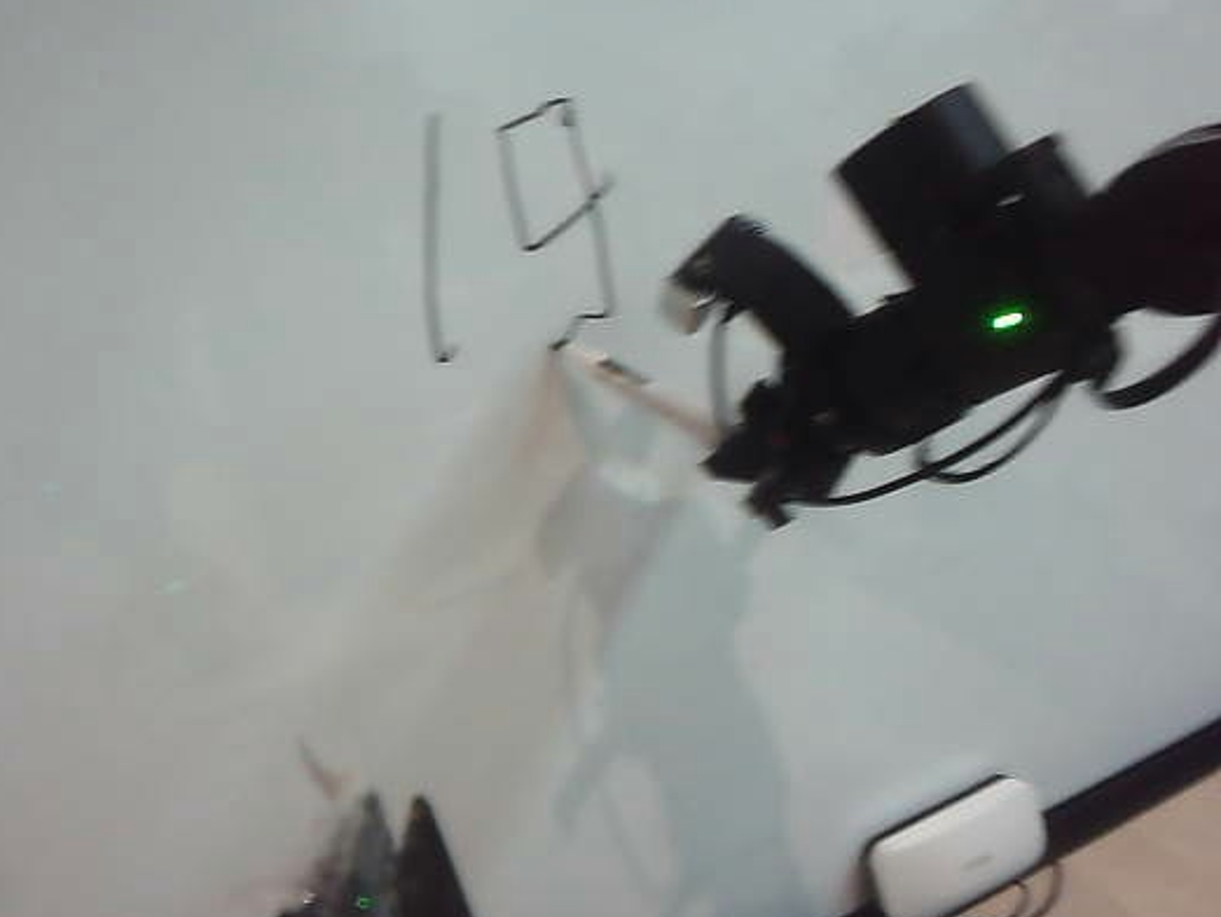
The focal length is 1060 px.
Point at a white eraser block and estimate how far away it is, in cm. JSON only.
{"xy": [936, 864], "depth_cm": 69.4}
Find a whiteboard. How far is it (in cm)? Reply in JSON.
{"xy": [127, 522], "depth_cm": 54.0}
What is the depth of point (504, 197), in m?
0.577
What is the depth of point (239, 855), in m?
0.583
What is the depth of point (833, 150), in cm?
63.5
